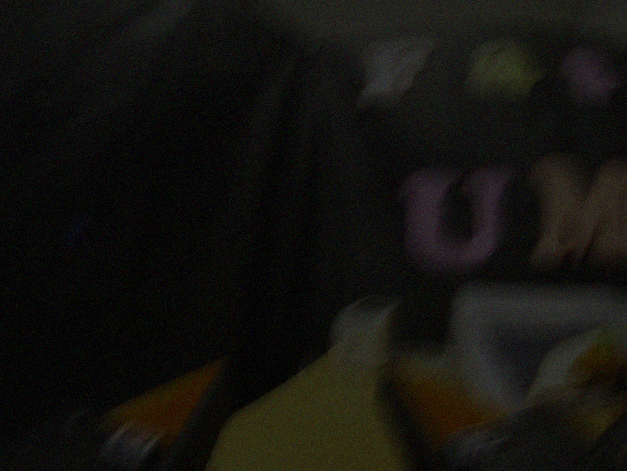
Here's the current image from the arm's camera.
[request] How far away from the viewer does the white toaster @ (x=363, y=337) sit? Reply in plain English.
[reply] Approximately 641 mm.
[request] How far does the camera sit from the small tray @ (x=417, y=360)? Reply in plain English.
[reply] Close to 680 mm.
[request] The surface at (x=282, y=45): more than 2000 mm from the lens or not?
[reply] no
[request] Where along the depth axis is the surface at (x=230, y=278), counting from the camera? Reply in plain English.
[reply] Its depth is about 661 mm.
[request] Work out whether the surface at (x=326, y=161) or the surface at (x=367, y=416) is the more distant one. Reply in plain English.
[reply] The surface at (x=326, y=161) sits farther back.
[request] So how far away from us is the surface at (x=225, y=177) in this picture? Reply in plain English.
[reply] Depth: 659 mm.
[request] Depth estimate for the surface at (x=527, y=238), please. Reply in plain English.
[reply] It's 646 mm away.
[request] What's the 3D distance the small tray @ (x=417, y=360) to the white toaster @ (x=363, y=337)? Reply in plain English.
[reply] That's roughly 187 mm.
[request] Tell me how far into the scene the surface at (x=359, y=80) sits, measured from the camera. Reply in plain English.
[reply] The surface at (x=359, y=80) sits about 970 mm away.
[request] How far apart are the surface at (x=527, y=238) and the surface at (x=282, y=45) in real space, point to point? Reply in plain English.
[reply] Roughly 1051 mm.
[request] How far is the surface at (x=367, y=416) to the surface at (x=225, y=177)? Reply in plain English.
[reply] My estimate is 637 mm.
